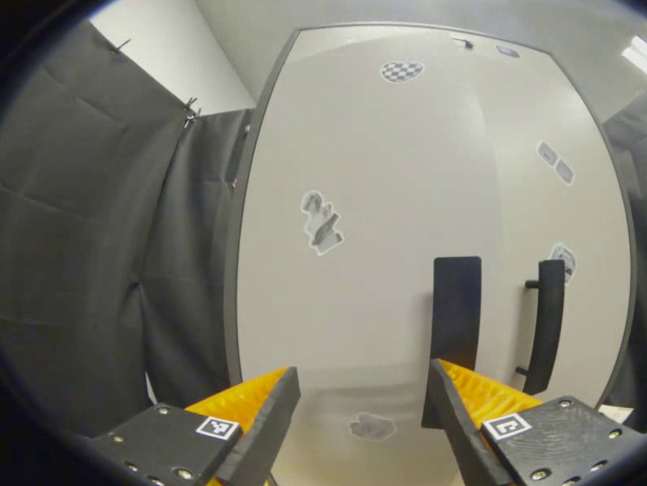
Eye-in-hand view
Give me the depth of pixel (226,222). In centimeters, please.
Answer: 87.7 centimeters
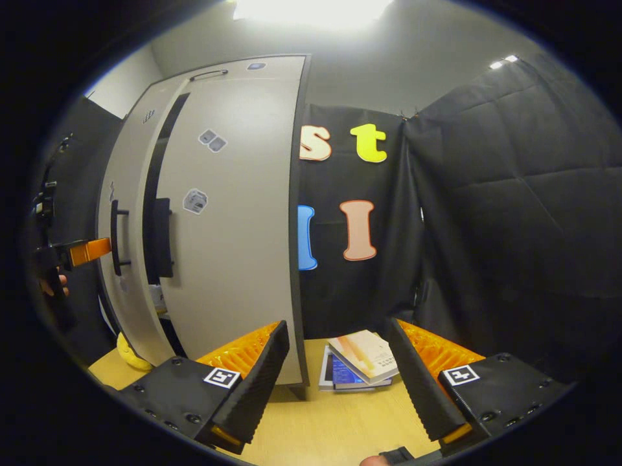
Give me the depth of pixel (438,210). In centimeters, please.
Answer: 76.3 centimeters
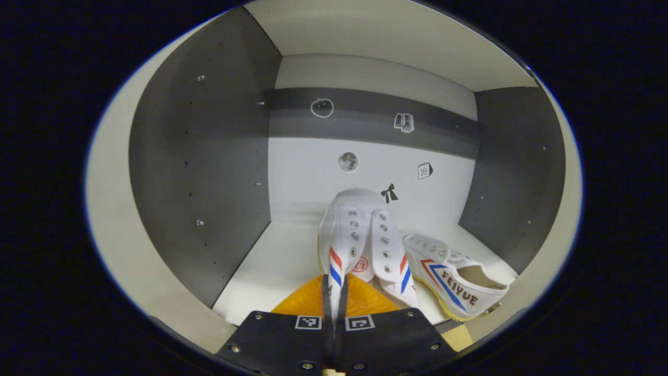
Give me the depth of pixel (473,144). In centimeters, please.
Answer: 32.1 centimeters
